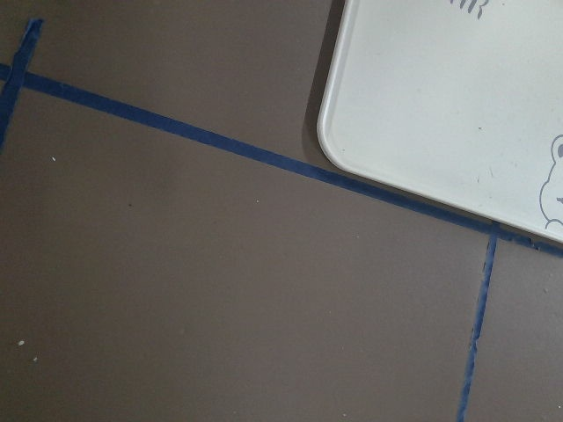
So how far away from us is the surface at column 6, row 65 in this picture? about 251 millimeters
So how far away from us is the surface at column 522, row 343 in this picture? about 396 millimeters
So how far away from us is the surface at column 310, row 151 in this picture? about 320 millimeters
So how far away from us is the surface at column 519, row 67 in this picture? about 396 millimeters
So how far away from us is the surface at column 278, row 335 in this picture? about 309 millimeters
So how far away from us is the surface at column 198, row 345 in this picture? about 288 millimeters
